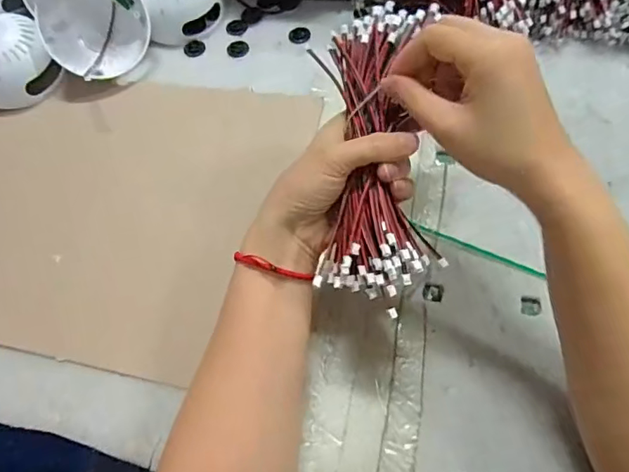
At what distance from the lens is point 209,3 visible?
58.3cm

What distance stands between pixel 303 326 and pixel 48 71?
0.42 m

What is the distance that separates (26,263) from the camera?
1.536 ft

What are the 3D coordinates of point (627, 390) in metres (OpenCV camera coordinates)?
(0.187, 0.092, 0.303)

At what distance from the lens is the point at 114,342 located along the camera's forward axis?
43.7 centimetres

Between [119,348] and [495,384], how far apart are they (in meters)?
0.32

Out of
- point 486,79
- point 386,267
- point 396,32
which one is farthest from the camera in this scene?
point 396,32

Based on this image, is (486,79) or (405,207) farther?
(405,207)

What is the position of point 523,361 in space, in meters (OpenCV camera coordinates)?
(0.168, 0.101, 0.406)

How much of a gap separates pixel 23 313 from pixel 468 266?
402 mm

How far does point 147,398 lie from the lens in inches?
16.37

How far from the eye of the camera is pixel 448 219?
0.47 meters

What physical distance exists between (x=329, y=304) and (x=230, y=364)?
11.5cm

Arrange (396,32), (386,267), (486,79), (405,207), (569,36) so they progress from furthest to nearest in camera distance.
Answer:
1. (569,36)
2. (405,207)
3. (396,32)
4. (386,267)
5. (486,79)

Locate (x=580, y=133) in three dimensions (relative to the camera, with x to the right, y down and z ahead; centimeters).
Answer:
(26.5, -10.2, 50.3)

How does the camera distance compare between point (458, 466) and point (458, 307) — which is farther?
point (458, 307)

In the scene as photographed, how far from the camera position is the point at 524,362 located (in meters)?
0.41

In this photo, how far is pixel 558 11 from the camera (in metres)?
0.53

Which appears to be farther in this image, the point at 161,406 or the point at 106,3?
the point at 106,3

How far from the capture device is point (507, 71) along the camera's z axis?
28.3cm

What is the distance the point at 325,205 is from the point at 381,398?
6.62 inches

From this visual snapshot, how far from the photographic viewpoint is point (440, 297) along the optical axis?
437 millimetres

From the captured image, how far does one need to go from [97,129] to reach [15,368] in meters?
0.26
